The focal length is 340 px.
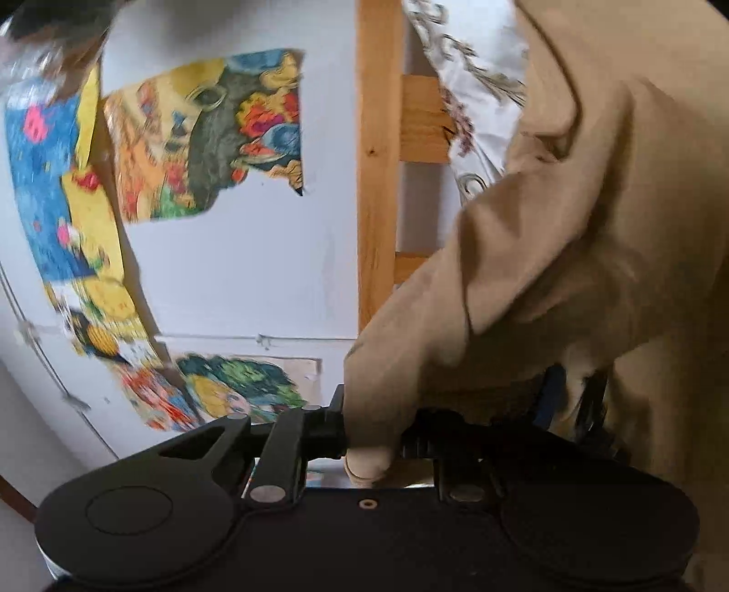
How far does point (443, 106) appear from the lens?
14.69 inches

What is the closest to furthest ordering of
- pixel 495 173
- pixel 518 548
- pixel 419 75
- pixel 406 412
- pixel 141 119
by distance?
pixel 518 548 < pixel 406 412 < pixel 495 173 < pixel 419 75 < pixel 141 119

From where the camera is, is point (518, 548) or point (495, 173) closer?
point (518, 548)

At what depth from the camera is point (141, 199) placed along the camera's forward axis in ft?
1.641

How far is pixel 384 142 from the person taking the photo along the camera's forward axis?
40.2 centimetres

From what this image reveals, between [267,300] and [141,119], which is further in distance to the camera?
[267,300]

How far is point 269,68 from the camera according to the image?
1.282ft

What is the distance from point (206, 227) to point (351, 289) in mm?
288

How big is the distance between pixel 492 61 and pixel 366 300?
40.4cm

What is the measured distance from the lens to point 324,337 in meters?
0.694

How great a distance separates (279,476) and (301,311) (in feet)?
1.990

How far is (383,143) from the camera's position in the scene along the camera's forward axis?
0.403 metres

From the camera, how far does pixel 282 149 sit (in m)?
0.472

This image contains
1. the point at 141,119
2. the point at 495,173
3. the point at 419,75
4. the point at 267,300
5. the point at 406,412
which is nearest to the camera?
the point at 406,412

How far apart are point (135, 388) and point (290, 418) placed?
3.253ft

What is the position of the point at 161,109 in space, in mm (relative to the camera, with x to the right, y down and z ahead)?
(-338, -334, 408)

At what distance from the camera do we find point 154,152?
1.479ft

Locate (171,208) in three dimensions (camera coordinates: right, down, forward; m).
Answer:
(-0.352, -0.189, 0.517)

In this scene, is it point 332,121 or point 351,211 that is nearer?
point 332,121

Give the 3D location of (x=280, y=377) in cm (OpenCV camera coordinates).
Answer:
(-20.5, 14.2, 76.4)

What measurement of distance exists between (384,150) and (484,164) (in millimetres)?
147

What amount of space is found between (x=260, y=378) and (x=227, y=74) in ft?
2.086

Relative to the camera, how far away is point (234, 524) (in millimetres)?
46
